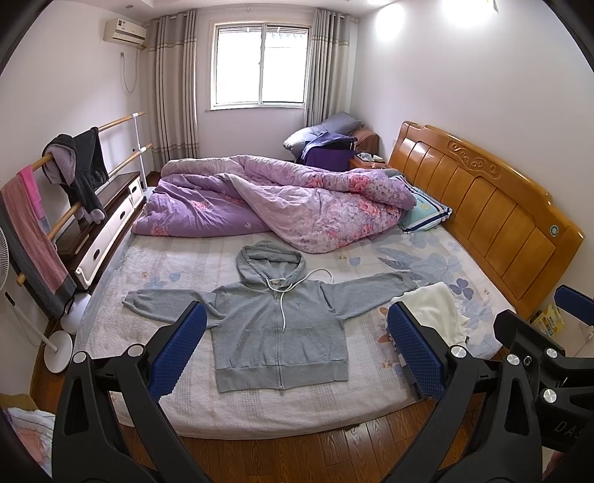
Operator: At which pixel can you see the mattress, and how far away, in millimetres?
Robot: 297,412, 522 millimeters
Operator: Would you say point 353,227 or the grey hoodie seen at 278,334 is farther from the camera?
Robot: point 353,227
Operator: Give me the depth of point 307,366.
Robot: 647 millimeters
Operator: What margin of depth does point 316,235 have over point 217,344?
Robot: 433 millimeters
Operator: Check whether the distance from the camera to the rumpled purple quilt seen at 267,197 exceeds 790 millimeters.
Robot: yes
